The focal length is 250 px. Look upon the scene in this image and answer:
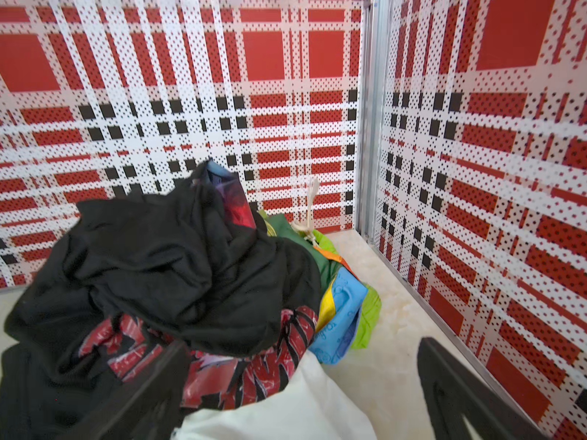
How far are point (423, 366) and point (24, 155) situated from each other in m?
0.635

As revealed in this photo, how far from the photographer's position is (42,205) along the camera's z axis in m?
0.483

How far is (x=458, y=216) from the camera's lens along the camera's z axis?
0.334 meters

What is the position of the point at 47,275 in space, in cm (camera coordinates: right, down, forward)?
(-19.2, 4.1, 20.4)

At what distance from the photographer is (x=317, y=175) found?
0.556 meters

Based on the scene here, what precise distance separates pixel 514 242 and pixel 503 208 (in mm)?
37

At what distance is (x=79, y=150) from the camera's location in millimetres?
456

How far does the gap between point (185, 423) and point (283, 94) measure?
0.470 m

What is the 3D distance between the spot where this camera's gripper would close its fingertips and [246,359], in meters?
0.089

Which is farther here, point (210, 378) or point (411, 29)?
point (411, 29)

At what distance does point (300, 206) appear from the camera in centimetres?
58.1

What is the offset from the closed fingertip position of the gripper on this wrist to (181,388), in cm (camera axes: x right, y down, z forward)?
(-4.6, 1.1, 0.1)

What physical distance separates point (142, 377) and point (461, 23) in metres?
0.424

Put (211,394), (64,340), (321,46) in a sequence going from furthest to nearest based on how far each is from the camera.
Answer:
1. (321,46)
2. (64,340)
3. (211,394)

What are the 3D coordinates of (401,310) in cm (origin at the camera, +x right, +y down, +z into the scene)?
(16.0, 12.5, 35.9)

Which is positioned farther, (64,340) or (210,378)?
(64,340)

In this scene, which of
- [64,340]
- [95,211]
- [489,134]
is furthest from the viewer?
[489,134]

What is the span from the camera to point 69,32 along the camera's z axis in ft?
1.248

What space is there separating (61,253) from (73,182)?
0.383 metres

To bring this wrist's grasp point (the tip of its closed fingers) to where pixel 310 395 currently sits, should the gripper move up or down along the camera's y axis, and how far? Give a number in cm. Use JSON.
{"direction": "down", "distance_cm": 10.0}

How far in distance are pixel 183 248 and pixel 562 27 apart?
0.349m

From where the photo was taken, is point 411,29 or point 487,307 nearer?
point 487,307

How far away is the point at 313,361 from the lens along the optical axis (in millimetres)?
232

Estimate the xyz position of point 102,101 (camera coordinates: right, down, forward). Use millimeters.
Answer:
(-321, -188, 428)

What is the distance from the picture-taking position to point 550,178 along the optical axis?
0.725ft

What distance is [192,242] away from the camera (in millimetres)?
178

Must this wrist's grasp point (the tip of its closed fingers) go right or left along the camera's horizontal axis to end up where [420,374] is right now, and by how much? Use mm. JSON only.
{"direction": "right", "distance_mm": 45}
